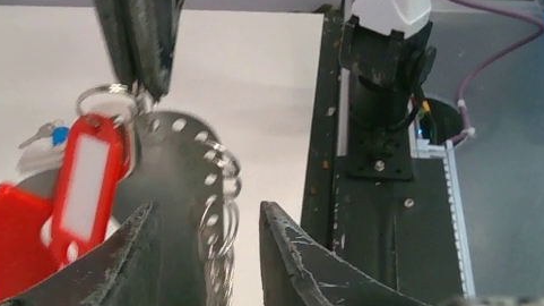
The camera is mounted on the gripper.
### Figure out whether the red-tagged key at column 91, row 171 lies left or right of the hand.
left

### From where this photo was taken, how far away is the red-tagged key at column 91, row 171 (mm)?
142

